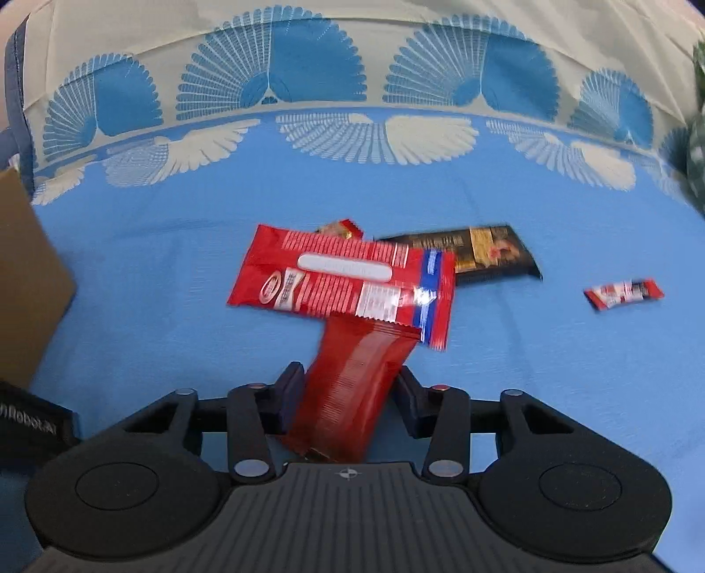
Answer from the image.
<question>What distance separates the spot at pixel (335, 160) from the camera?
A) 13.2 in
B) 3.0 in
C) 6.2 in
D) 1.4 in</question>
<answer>A)</answer>
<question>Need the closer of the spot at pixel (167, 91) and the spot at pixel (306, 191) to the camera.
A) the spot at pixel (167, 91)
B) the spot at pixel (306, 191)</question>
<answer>B)</answer>
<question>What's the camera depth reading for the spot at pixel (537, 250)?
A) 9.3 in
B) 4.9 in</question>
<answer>A)</answer>
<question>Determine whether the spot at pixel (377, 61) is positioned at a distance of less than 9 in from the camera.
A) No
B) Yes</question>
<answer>A)</answer>
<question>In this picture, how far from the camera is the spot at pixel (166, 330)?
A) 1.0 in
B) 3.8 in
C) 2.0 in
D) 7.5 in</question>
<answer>D)</answer>
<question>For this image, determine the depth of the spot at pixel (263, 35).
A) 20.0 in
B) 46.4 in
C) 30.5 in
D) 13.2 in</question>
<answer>D)</answer>
